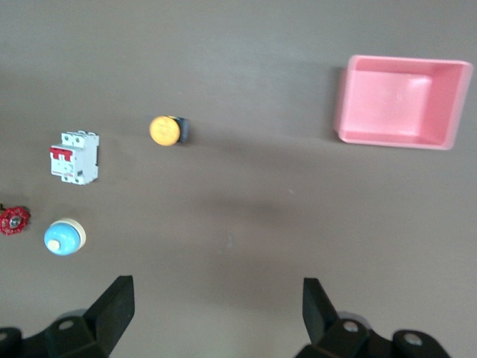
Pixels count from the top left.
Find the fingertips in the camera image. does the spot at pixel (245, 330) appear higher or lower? lower
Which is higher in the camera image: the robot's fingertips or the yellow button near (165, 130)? the yellow button near (165, 130)
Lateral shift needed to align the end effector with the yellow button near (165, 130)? left by 0.087 metres
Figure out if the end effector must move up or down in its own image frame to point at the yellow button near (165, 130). up
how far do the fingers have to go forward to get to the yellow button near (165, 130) ~0.237 metres
